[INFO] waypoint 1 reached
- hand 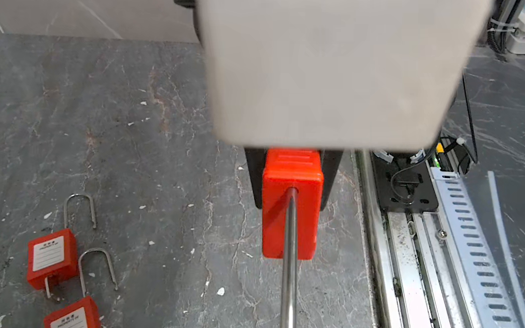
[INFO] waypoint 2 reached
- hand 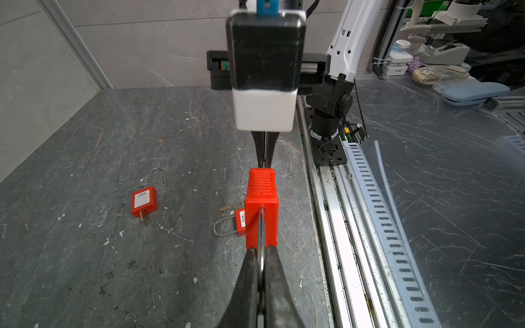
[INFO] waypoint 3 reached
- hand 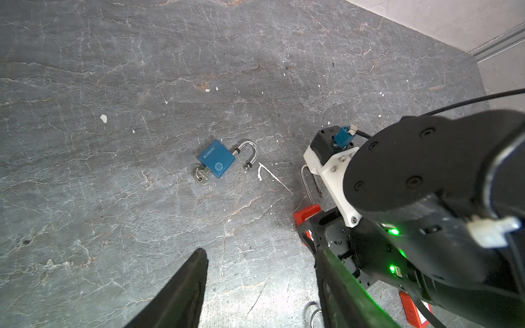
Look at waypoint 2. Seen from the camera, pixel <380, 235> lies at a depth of twelve inches.
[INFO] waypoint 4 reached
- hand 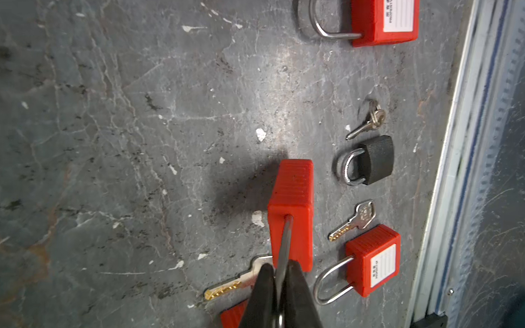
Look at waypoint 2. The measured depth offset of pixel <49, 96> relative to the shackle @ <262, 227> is eighteen inches.
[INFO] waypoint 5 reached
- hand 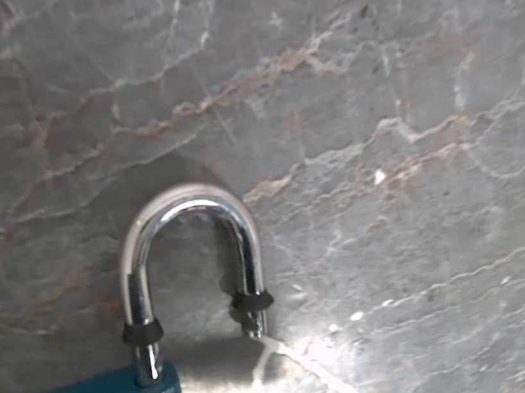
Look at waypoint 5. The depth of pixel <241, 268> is four inches.
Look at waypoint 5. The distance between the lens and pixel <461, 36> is four inches.
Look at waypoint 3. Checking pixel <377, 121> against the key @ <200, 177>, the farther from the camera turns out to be pixel <377, 121>.
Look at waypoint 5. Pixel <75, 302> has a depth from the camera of three inches.
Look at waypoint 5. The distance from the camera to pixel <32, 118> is three inches.
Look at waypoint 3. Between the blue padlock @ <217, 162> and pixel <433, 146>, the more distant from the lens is the blue padlock @ <217, 162>.
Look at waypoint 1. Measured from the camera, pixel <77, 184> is seventeen inches away.
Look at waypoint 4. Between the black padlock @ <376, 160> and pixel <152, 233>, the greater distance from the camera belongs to the black padlock @ <376, 160>.
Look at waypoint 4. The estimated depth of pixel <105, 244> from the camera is five inches.
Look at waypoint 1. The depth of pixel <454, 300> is thirteen inches.
